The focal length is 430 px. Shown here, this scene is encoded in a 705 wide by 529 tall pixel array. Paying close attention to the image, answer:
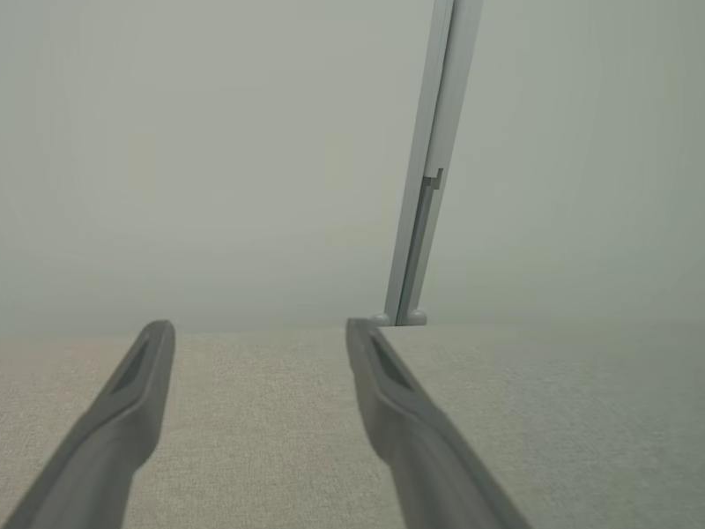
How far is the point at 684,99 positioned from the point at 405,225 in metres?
0.52

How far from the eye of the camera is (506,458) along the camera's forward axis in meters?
0.32

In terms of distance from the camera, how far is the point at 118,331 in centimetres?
67.8

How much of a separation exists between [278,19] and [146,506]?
0.61 metres

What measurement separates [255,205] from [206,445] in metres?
0.46

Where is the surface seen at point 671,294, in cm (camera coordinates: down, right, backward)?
(6.6, 65.7, -101.4)

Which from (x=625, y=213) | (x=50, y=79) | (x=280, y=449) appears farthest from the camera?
(x=625, y=213)

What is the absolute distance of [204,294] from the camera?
0.71 m

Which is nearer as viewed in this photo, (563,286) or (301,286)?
(301,286)

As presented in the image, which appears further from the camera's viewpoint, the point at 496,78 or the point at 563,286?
the point at 563,286

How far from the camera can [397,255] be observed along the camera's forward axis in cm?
80.1

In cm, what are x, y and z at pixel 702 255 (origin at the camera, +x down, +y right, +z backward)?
(-1.6, 70.1, -99.3)

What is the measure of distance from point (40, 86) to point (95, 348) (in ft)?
1.27

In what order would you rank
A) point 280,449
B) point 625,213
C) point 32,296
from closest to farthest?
point 280,449
point 32,296
point 625,213

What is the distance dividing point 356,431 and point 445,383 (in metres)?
0.11

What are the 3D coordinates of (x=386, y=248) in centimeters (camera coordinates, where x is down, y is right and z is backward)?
(-2.9, 5.7, -78.6)

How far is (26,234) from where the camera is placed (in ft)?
1.91

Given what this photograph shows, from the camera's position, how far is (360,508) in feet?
0.85

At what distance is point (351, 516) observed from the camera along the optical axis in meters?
0.25

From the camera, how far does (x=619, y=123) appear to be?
0.83m

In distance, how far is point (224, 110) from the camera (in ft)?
2.03

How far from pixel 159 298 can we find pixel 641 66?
875 mm

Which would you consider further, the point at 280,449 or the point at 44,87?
the point at 44,87
